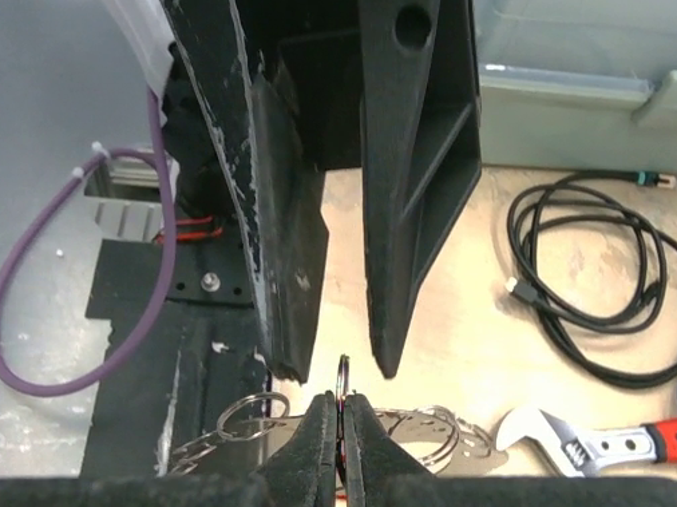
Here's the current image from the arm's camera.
Which direction, right or left from the camera's perspective, does the red-handled wrench at [641, 439] travel if someone pushes it directly toward the keys at [439, 436]?
left

To keep a napkin apart from the red-handled wrench at [641, 439], which side of the photo, left or right, should it be placed on?
left

